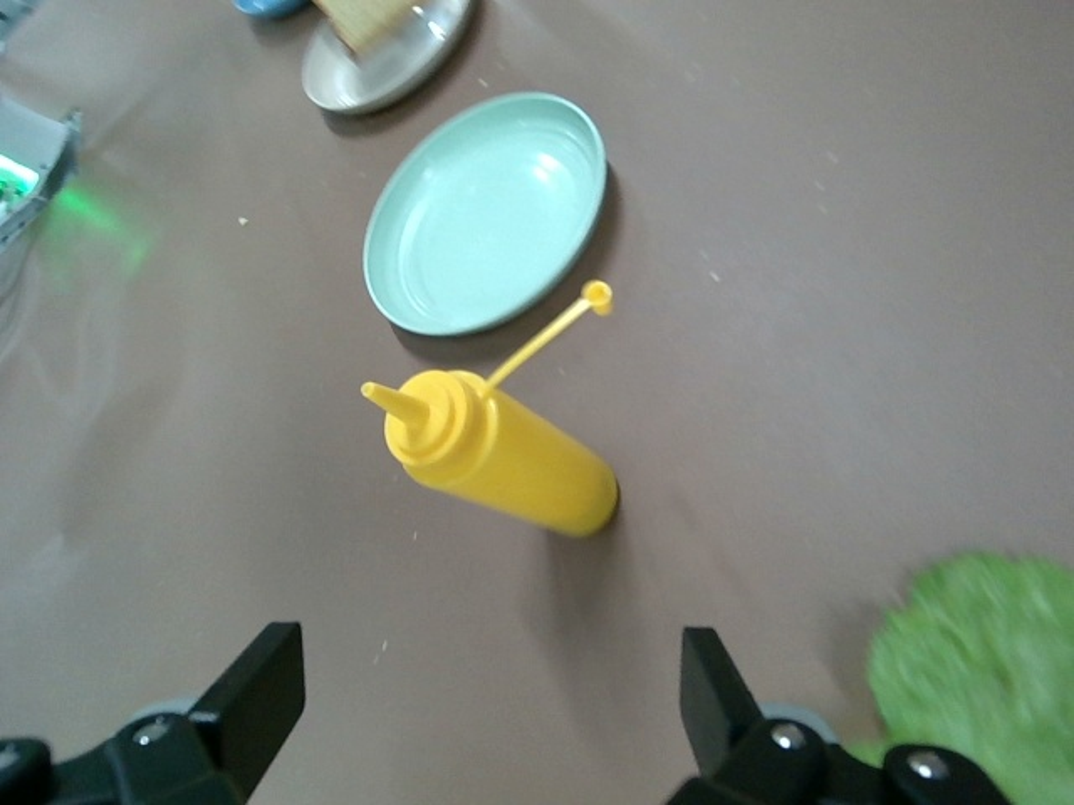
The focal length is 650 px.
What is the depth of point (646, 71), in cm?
46.8
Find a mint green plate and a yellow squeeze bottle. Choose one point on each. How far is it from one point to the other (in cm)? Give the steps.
Mint green plate: pixel (482, 218), depth ≈ 48.2 cm
Yellow squeeze bottle: pixel (460, 436), depth ≈ 23.2 cm
Offset in the image plane ≈ 15.0 cm
Depth offset = 48.2 - 23.2 = 25.0 cm
Total distance = √(offset in the image plane² + depth offset²) = √(15.0² + 25.0²) = 29.2 cm
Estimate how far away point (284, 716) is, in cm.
13.9
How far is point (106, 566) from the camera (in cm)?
55.3
